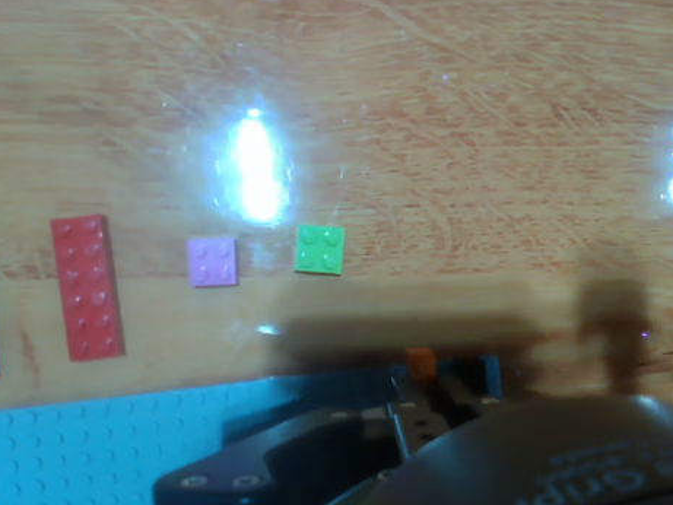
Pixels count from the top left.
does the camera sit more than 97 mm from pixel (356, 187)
Yep
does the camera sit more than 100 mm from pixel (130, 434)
Yep
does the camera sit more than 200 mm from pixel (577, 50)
Yep
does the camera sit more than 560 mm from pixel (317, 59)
Nope
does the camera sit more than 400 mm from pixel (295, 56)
Nope
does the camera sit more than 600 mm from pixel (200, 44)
Nope
